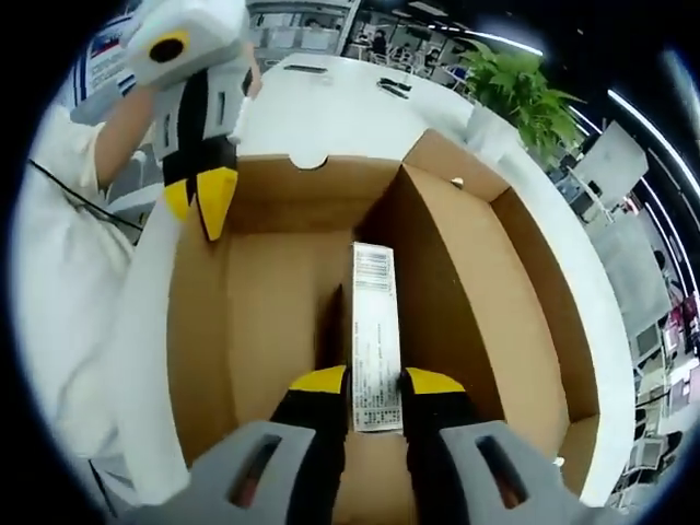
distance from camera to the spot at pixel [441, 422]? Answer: The depth is 61 mm.
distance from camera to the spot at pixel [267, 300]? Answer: The depth is 175 mm.
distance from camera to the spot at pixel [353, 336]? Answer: The depth is 119 mm.
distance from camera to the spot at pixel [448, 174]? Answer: The depth is 201 mm.
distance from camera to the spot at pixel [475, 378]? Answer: The depth is 111 mm.
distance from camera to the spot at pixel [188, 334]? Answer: The depth is 89 mm.
